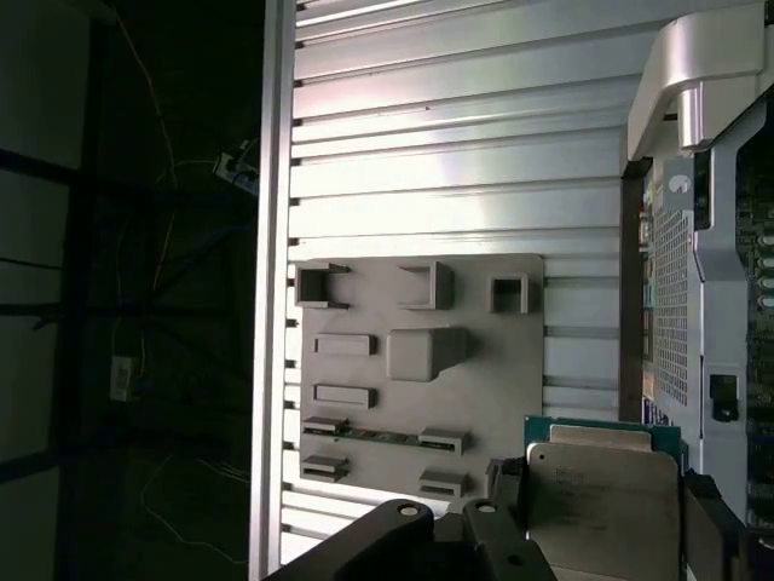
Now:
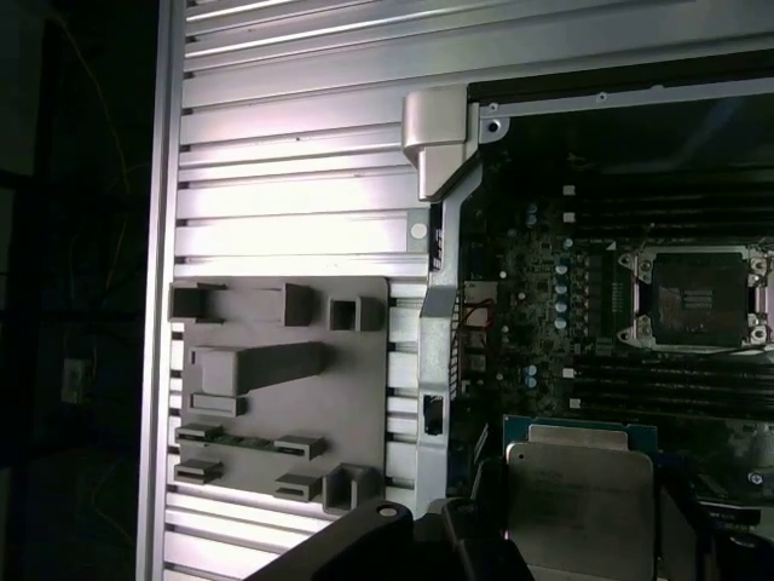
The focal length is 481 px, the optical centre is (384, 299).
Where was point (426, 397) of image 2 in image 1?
[713, 377]
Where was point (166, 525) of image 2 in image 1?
[281, 526]
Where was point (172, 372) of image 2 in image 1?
[286, 362]
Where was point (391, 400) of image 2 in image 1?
[548, 389]
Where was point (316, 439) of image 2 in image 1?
[463, 433]
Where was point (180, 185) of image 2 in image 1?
[292, 162]
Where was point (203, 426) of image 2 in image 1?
[329, 420]
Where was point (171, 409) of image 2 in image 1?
[285, 402]
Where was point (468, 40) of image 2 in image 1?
out of view
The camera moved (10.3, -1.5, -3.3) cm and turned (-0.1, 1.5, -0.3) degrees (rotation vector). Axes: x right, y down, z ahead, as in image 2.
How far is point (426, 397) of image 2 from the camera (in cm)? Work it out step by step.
In image 1: (713, 377)
Lens distortion: small
Corrected for the turn = (713, 377) rotated by (0.1, -1.5, 0.3) degrees = (694, 376)
Parallax in x = 694 - 426 = 268 px
Pixels from centre = 694 - 384 = 310 px
Depth = (focal length * move right - pixels from centre * move ahead) / parallax = (481 * 10.3 - 310 * (-3.3)) / 268 = (4954.3 - (-1023)) / 268 = 5977.3 / 268 = 22.3 cm
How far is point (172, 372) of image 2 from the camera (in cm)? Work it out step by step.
In image 1: (286, 362)
Lens distortion: small
Corrected for the turn = (286, 362) rotated by (0.1, -1.5, 0.3) degrees = (273, 361)
Parallax in x = 273 - 172 = 101 px
Pixels from centre = 273 - 384 = -111 px
Depth = (focal length * move right - pixels from centre * move ahead) / parallax = (481 * 10.3 - (-111) * (-3.3)) / 101 = (4954.3 - 366.3) / 101 = 4588 / 101 = 45.4 cm
